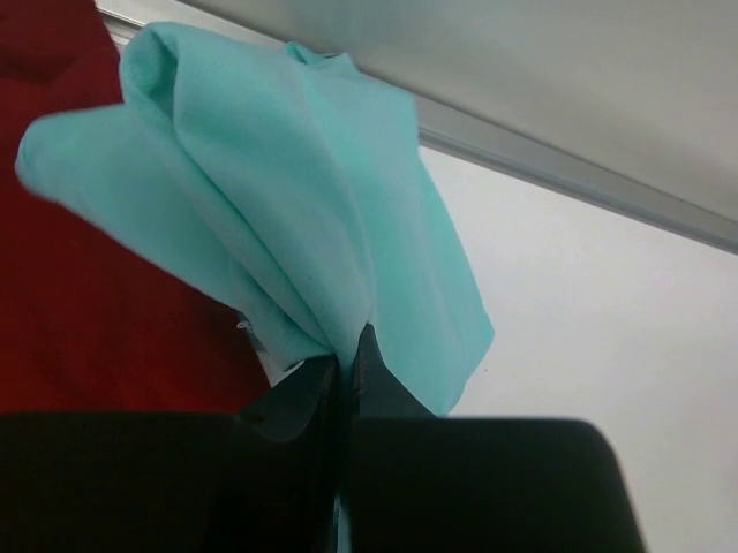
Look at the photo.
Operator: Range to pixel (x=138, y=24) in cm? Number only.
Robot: 22.5
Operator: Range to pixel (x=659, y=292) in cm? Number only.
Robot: 39.6
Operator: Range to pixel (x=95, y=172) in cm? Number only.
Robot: 14.5
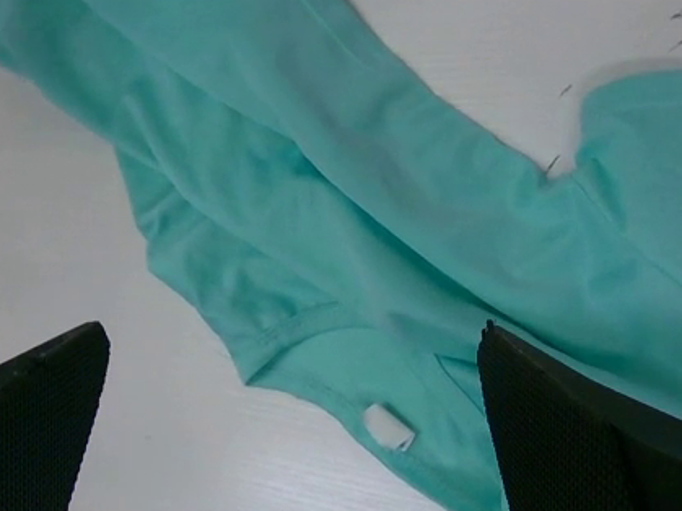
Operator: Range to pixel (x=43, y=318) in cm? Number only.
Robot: 44.6
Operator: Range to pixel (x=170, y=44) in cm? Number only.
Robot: 38.6
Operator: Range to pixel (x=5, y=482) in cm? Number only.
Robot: 10.0
